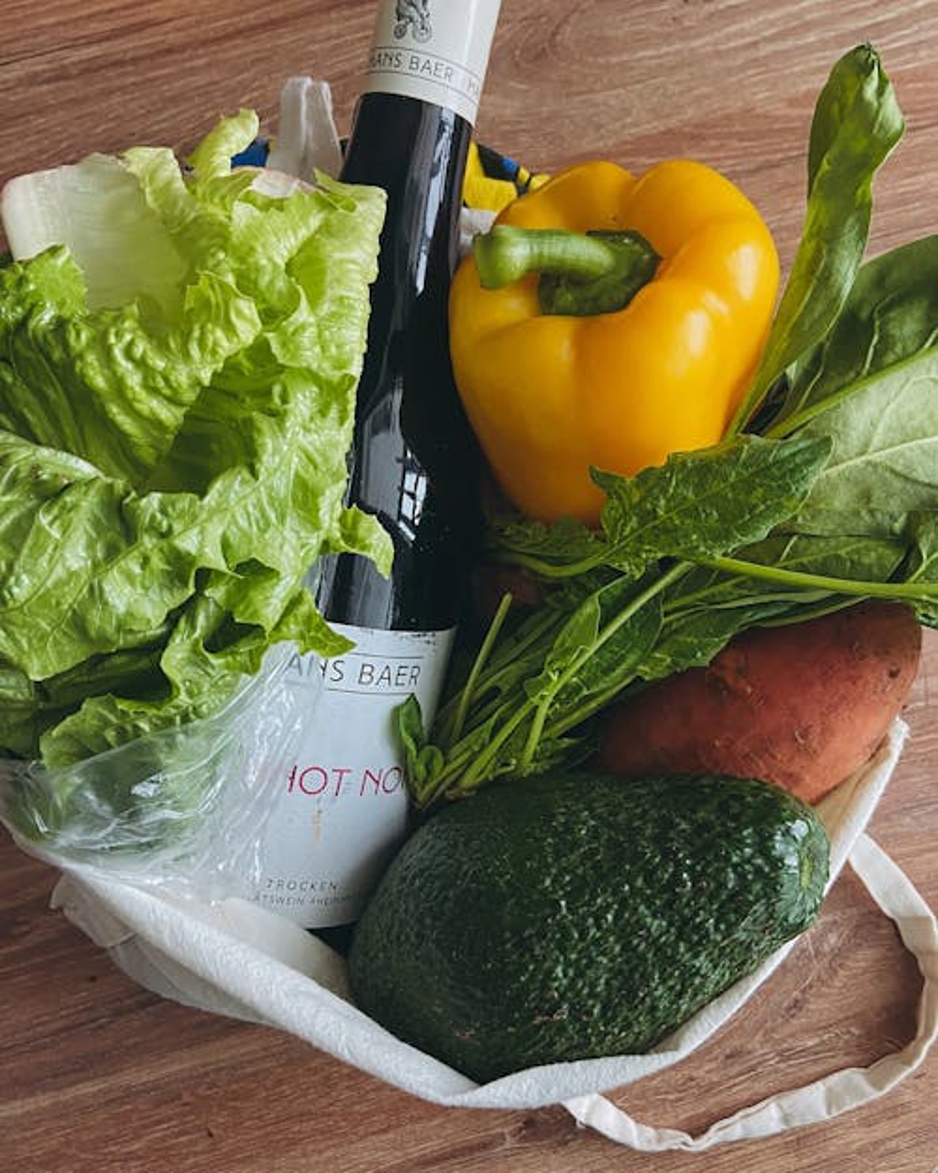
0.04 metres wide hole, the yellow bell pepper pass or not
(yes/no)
No.
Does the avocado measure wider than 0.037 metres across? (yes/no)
Yes.
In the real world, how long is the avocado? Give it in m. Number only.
0.130
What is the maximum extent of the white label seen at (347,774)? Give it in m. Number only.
0.085
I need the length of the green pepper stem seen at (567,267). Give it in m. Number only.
0.048
